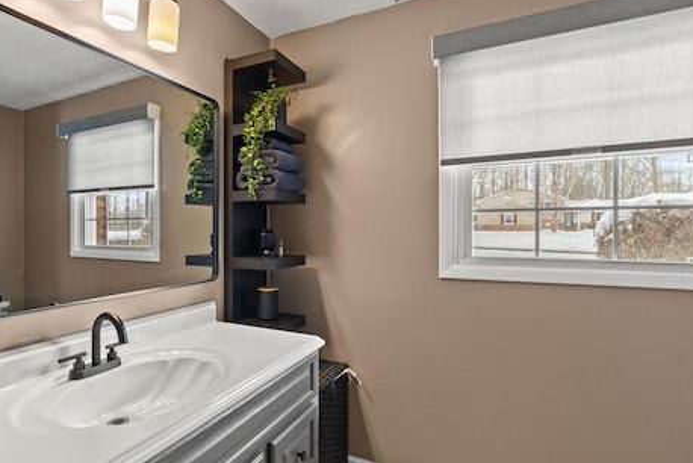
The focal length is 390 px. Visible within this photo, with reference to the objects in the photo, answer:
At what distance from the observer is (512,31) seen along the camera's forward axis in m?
1.63

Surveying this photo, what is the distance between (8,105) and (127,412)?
96cm

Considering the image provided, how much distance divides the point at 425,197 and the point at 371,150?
35cm

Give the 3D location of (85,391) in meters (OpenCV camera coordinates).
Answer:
(-0.72, 0.44, 1.01)

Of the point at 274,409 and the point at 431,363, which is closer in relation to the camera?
the point at 274,409

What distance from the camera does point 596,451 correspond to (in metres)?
1.64

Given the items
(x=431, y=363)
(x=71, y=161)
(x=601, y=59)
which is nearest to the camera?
(x=71, y=161)

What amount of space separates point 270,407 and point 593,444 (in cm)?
128

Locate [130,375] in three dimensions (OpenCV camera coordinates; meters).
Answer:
(-0.68, 0.45, 1.16)

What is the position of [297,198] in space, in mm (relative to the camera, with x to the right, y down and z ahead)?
(-256, -164, 1917)

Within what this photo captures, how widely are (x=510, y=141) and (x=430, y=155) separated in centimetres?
32

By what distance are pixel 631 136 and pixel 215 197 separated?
5.46ft

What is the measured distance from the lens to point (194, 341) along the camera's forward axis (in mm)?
1419

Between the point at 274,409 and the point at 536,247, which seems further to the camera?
the point at 536,247

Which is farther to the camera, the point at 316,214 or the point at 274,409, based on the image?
the point at 316,214

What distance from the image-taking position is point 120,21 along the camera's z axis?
1165 mm

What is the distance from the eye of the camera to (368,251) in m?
1.93

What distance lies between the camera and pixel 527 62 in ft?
5.41

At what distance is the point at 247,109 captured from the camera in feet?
6.34

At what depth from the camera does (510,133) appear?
5.52 ft

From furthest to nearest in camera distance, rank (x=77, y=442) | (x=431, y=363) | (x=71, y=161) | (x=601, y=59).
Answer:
(x=431, y=363)
(x=601, y=59)
(x=71, y=161)
(x=77, y=442)

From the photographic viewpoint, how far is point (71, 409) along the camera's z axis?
97 cm

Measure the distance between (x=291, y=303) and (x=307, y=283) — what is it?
0.15 metres
